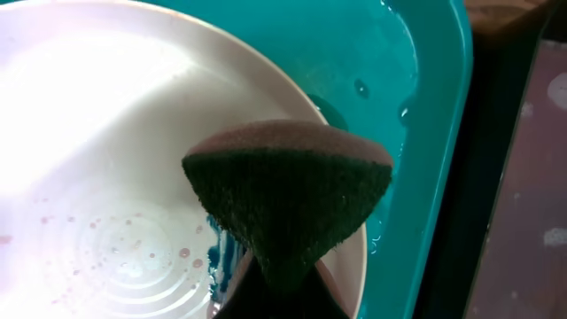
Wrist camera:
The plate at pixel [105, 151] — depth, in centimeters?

It's about 11.6cm away.

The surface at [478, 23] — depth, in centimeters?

It's about 12.6cm away.

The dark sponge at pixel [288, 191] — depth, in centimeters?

It's about 6.7cm away.

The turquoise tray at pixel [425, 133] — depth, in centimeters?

It's about 12.3cm away.

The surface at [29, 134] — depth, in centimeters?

It's about 11.2cm away.

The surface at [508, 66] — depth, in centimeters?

It's about 10.1cm away.

